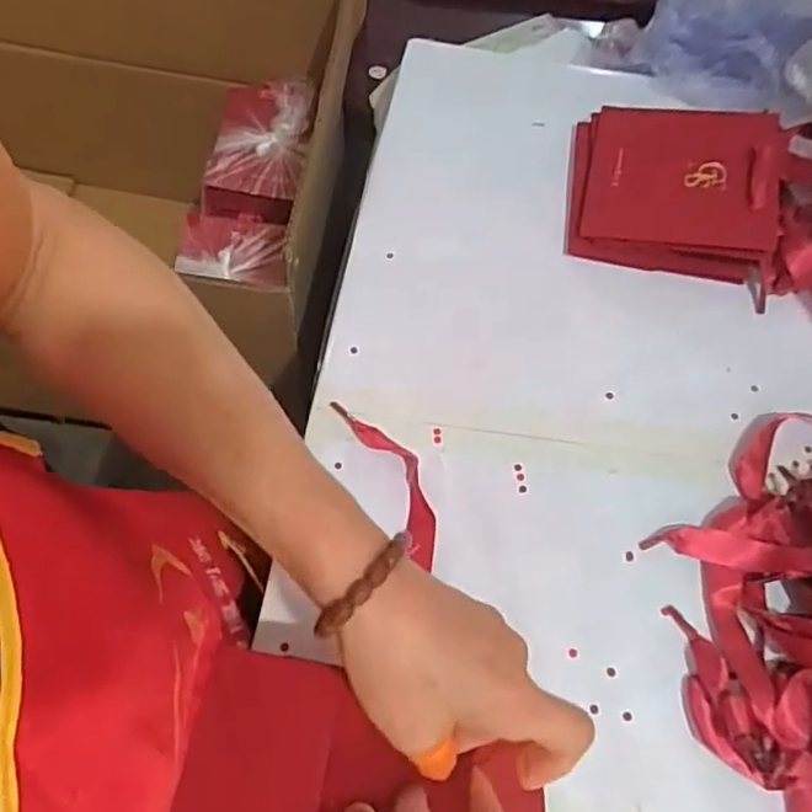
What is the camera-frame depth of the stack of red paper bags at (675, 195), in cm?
56.2
